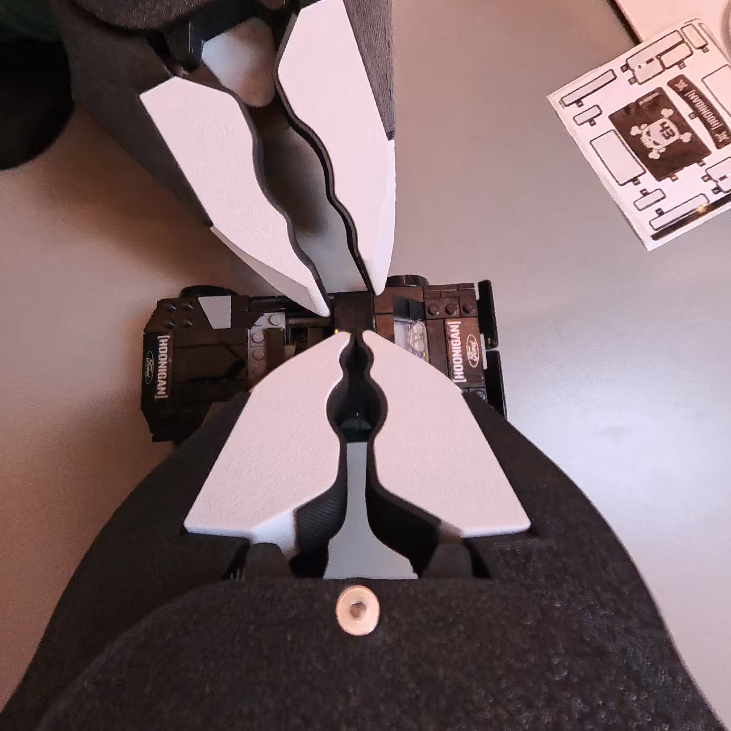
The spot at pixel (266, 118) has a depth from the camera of 17.2 cm.
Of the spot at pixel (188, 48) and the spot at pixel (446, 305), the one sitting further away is the spot at pixel (446, 305).
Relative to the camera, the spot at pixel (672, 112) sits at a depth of 20.3 cm.
